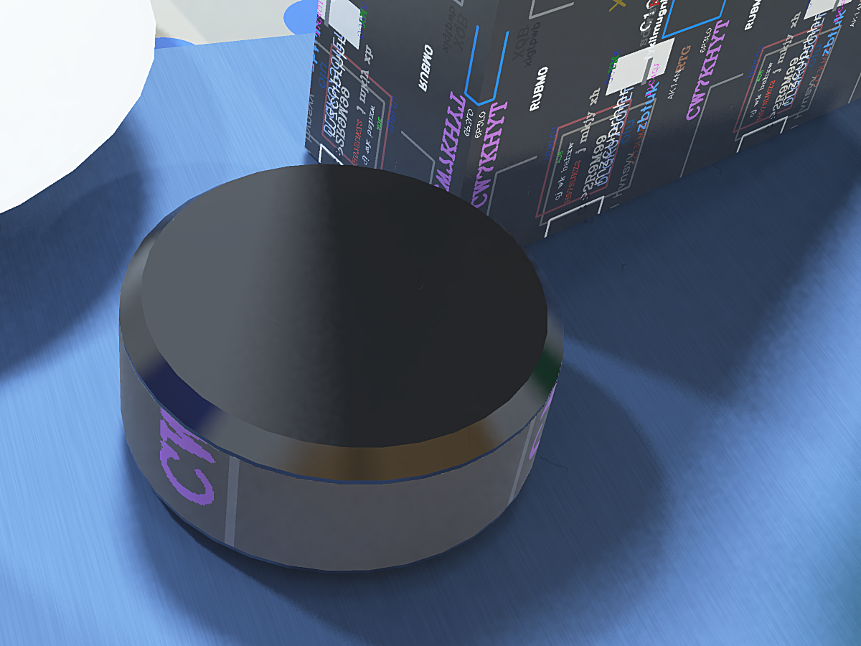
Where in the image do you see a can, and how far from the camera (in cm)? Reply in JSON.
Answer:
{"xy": [336, 367], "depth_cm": 25.4}

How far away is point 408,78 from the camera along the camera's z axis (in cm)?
30.6

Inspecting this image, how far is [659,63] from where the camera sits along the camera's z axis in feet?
1.063

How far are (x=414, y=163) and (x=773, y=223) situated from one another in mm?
100

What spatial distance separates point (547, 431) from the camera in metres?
0.297

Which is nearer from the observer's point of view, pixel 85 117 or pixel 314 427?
pixel 314 427

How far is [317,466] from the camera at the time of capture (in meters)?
0.241

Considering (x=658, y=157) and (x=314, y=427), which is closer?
(x=314, y=427)

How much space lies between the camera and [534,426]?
26.2cm

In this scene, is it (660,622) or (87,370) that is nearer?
(660,622)

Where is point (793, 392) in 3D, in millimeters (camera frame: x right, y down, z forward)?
(81, 15, 316)

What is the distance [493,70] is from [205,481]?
101mm

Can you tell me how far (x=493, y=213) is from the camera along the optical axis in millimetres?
320

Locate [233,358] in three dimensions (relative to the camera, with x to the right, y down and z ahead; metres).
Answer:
(-0.035, 0.006, 0.252)

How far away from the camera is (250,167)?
34.6 centimetres

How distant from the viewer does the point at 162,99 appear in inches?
14.19

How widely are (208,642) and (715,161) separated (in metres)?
0.194

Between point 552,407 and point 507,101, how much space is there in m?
0.065
